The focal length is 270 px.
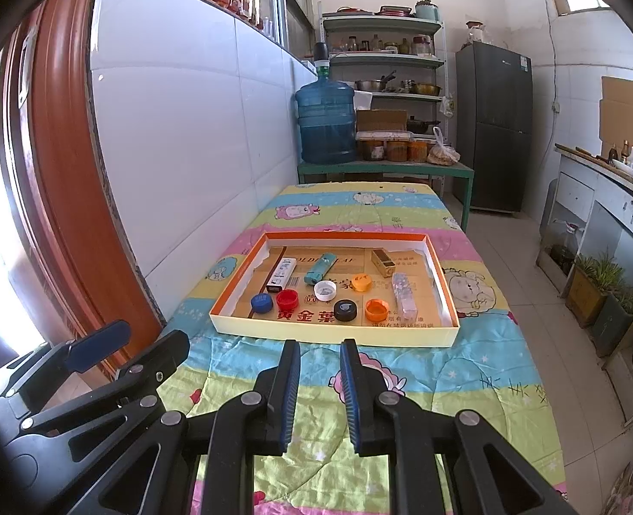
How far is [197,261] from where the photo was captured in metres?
0.447

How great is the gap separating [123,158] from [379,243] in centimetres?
43.8

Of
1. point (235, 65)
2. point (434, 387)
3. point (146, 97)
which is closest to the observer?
point (434, 387)

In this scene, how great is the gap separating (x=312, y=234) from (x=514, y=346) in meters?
0.379

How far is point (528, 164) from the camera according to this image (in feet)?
5.587

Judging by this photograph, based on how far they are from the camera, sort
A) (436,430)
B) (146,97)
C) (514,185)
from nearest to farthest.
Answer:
(436,430) → (146,97) → (514,185)

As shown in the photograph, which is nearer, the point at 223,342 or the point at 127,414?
the point at 127,414

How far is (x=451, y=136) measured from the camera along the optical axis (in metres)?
1.950

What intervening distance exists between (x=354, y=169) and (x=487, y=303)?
3.069ft

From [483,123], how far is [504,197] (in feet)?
2.207

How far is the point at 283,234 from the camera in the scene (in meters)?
0.495

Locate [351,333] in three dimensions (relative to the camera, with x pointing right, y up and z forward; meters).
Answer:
(0.038, -0.084, 0.281)

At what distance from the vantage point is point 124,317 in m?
0.277

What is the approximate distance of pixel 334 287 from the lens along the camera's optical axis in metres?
0.367

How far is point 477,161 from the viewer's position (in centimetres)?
174.3

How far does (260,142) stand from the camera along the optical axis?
2.389ft

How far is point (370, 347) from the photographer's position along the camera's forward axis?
289 millimetres

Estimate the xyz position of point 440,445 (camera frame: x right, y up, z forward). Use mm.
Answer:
(37, -54, 56)

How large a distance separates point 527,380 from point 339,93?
1184 millimetres

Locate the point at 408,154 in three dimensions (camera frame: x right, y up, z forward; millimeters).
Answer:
(431, 495, 1132)

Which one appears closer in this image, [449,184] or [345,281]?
[345,281]

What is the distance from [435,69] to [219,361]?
2668 millimetres

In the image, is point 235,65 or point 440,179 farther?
point 440,179
